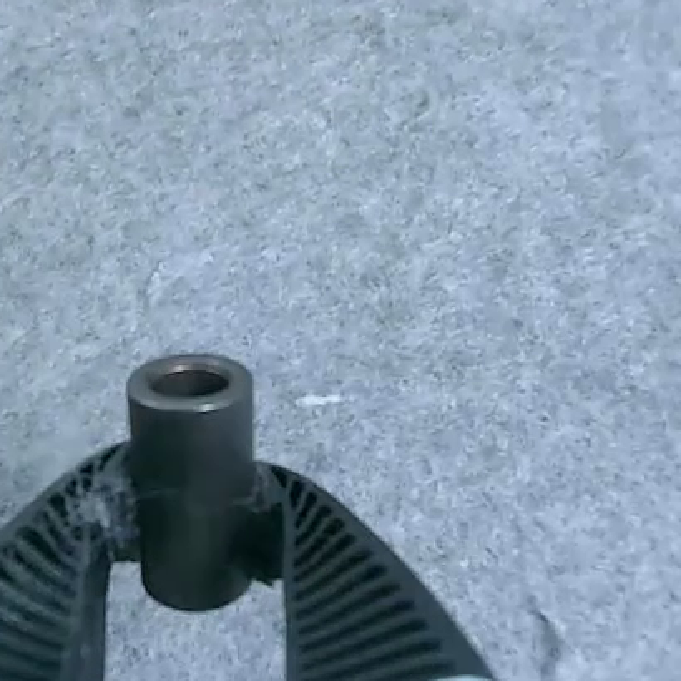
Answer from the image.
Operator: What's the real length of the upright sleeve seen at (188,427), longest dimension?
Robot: Somewhere around 4.0 centimetres.
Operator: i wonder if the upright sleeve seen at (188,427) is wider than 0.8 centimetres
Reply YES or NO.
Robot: YES.
